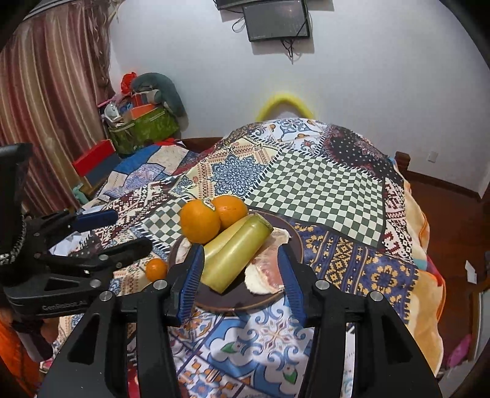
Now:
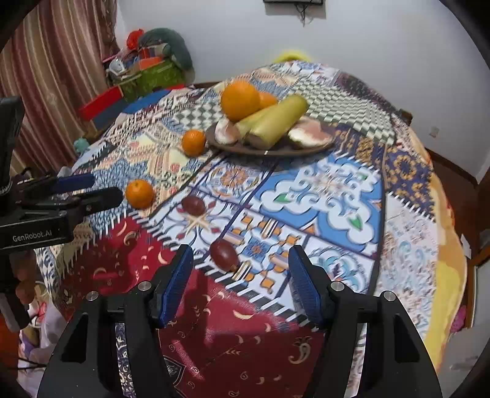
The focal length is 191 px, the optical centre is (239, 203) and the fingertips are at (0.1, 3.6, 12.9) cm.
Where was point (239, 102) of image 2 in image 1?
[196, 229]
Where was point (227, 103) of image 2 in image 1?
[184, 228]
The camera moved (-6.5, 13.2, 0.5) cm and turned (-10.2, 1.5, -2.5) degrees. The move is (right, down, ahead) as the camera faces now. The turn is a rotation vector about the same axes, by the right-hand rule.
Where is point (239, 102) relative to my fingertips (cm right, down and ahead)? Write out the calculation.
In image 1: (196, 229)
Lens distortion: too large to triangulate
Depth ≈ 24.5 cm
Right of the camera ≈ 0.0 cm
Down from the camera ≈ -14.5 cm
Offset = (right, down, depth) - fingertips = (0.0, -14.5, 24.5) - (0.1, 3.6, 12.9) = (-0.1, -18.1, 11.6) cm
Between the fingers? no
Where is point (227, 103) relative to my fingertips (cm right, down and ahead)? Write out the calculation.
In image 1: (184, 228)
Lens distortion: too large to triangulate
Depth ≈ 25.2 cm
Right of the camera ≈ -1.7 cm
Down from the camera ≈ -14.7 cm
Offset = (right, down, depth) - fingertips = (-1.7, -14.7, 25.2) - (0.1, 3.6, 12.9) = (-1.8, -18.3, 12.3) cm
Between the fingers? no
